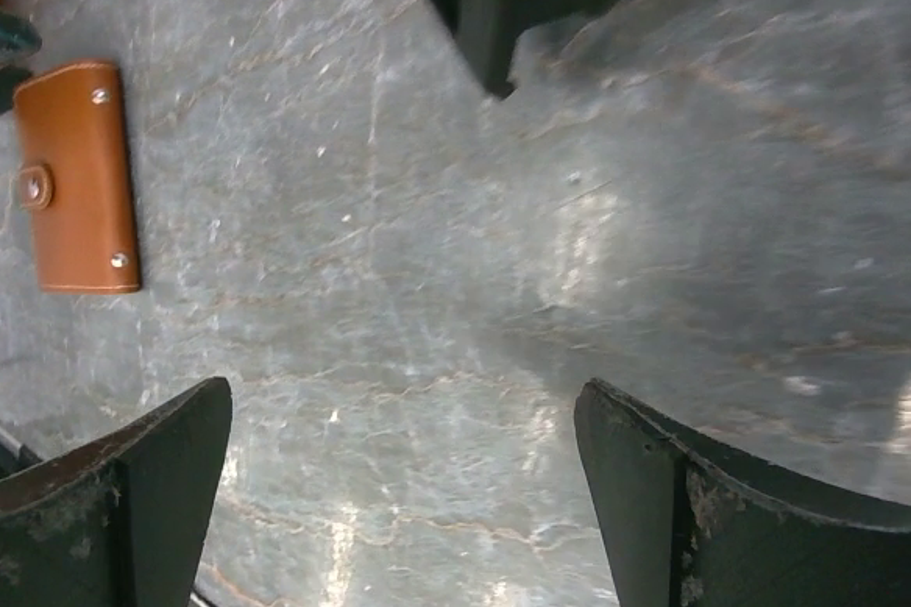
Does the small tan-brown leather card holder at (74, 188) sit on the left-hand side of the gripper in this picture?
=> yes
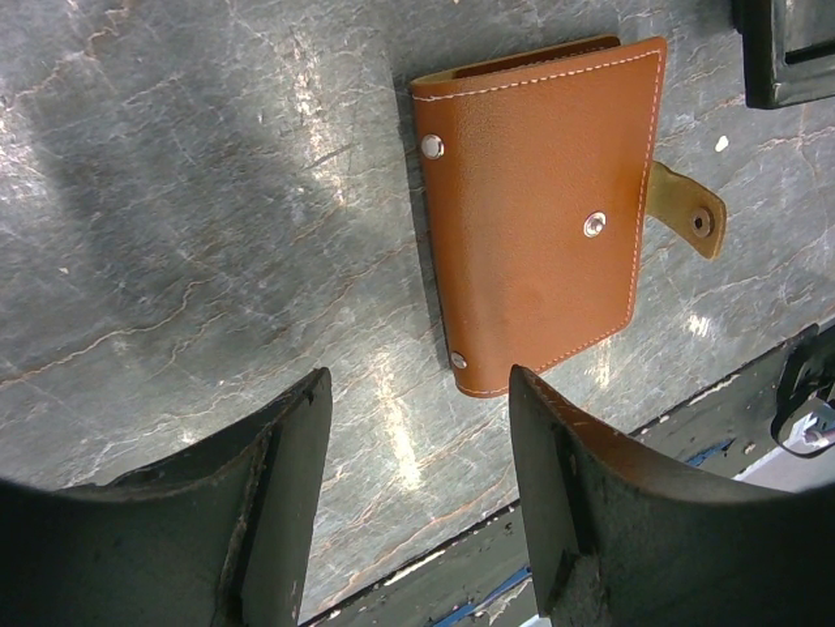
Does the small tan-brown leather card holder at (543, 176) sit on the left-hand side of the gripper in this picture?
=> no
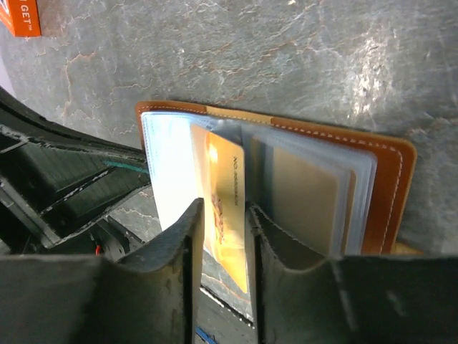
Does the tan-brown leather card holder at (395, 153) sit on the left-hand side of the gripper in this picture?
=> no
